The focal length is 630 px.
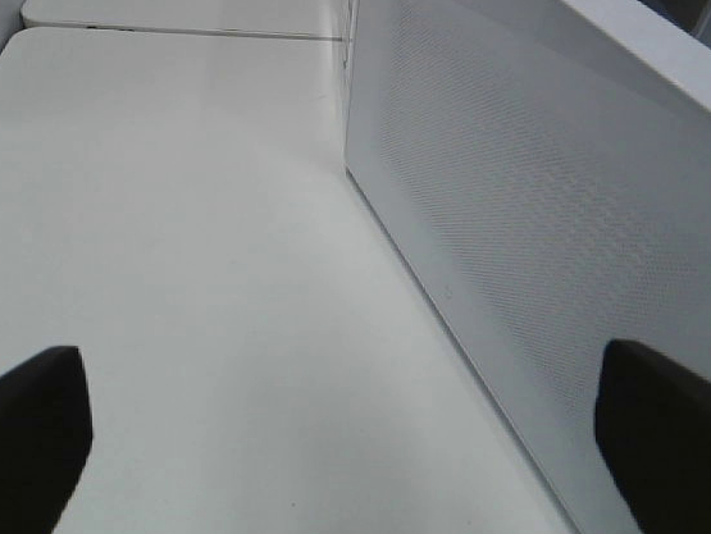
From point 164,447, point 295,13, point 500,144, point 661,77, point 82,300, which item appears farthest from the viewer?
point 295,13

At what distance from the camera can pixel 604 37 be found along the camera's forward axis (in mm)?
237

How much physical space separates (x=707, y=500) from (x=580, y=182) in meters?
0.201

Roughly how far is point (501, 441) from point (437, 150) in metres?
0.186

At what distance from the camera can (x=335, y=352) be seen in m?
0.437

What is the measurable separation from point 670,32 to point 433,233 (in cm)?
21.1

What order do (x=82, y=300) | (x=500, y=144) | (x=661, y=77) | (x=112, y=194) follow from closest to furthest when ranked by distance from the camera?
(x=661, y=77) → (x=500, y=144) → (x=82, y=300) → (x=112, y=194)

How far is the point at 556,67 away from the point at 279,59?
438 millimetres

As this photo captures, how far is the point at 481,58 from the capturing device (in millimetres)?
314

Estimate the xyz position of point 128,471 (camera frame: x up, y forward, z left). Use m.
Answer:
(-0.119, 0.379, 0.132)

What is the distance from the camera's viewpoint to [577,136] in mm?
268

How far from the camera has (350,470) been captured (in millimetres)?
389

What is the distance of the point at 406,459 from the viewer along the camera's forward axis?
39.6cm

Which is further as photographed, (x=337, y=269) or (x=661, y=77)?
(x=337, y=269)

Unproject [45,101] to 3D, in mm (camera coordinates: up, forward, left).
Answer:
(154, 580, 288)

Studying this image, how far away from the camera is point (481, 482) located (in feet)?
1.282

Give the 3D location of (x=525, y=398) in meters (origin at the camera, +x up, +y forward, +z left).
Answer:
(-0.078, 0.385, -0.101)

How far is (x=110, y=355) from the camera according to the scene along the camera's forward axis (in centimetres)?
42.4

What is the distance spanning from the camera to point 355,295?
1.539 ft

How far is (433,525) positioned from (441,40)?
0.897ft

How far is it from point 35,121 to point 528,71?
46.2cm

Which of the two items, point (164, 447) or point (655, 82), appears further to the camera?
point (164, 447)

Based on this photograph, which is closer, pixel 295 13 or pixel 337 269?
pixel 337 269
